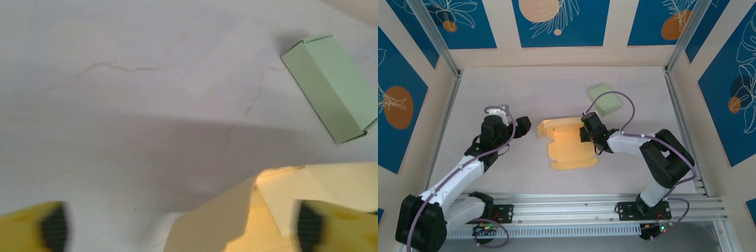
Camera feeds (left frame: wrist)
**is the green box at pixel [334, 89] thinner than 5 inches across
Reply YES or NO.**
NO.

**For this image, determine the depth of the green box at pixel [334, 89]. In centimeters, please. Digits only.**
41.5

